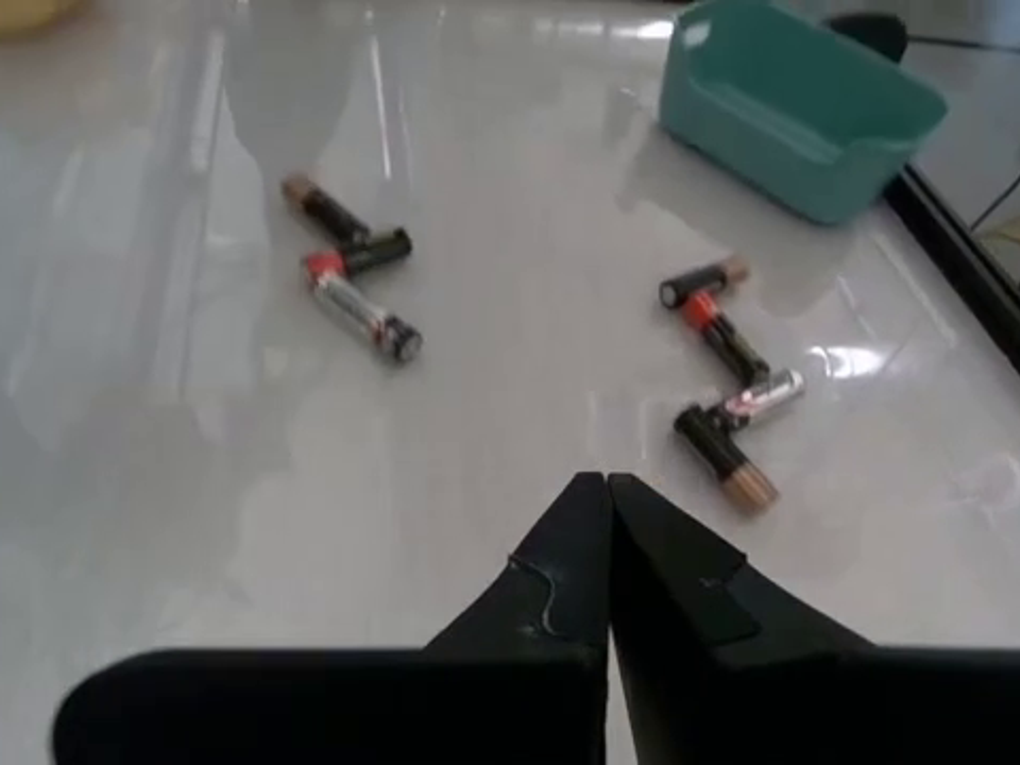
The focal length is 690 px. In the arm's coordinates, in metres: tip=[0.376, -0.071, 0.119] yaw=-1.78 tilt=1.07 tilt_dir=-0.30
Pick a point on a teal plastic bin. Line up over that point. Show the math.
Teal plastic bin: pixel (808, 96)
Going straight down, the gripper lands at: (503, 722)
Error right in the picture ≈ 0.183 m
Error up in the picture ≈ 0.373 m
Picture right, in the arm's axes = (cos(yaw), sin(yaw)) = (cos(-1.78), sin(-1.78)) = (-0.208, -0.978)
Picture up, in the arm's axes = (-sin(yaw), cos(yaw)) = (0.978, -0.208)
Move = error right × picture right + error up × picture up = 0.183 × (-0.208, -0.978) + 0.373 × (0.978, -0.208) = (0.327, -0.257) m
Goal = tip + move = (0.376, -0.071) + (0.327, -0.257) = (0.703, -0.328) m
Length of the move = √(0.327² + (-0.257)²) = 0.416 m
Lined up already (within 0.02 m)? 0.416 ≥ 0.02, so no
